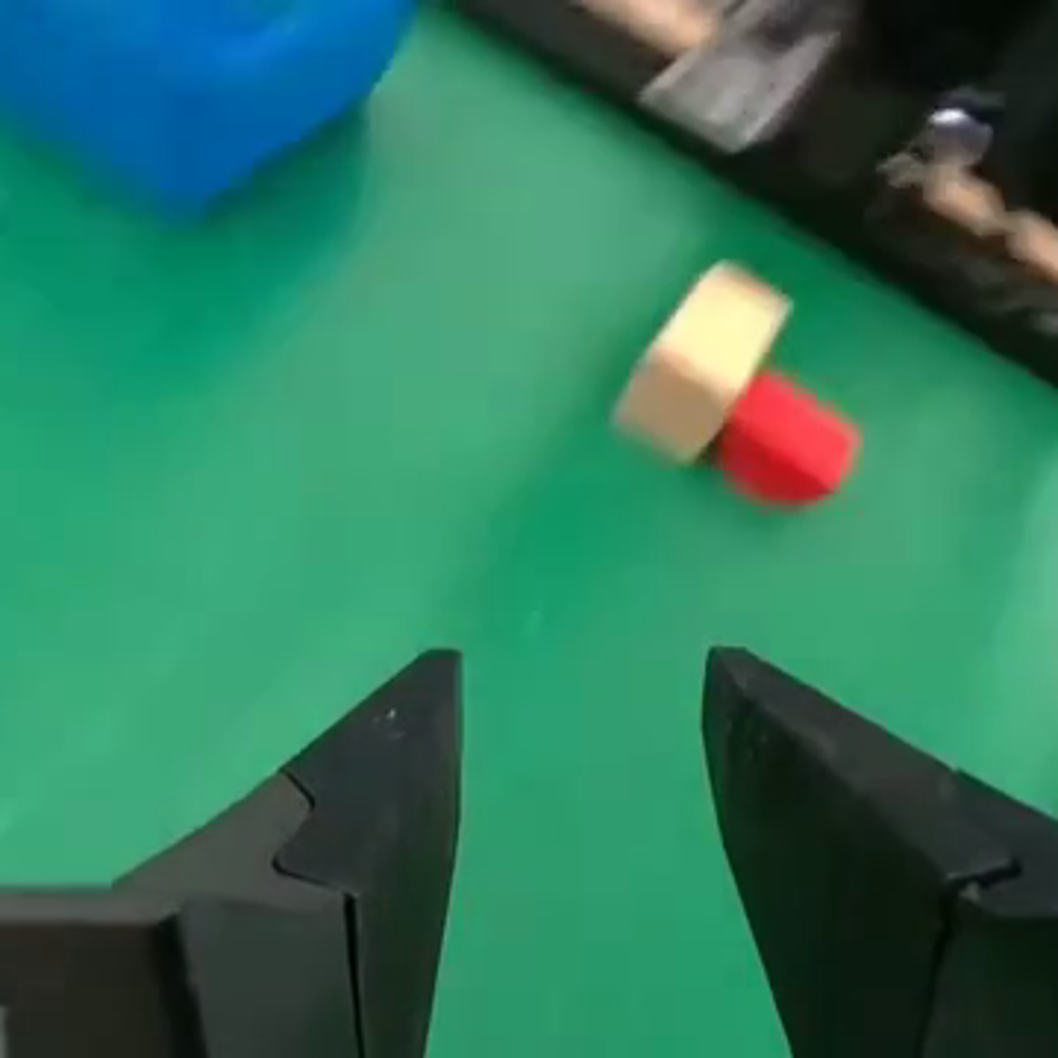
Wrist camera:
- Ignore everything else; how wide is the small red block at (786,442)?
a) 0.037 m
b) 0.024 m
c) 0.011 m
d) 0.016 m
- a) 0.037 m
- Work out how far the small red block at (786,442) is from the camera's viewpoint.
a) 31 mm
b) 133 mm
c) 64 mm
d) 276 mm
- d) 276 mm
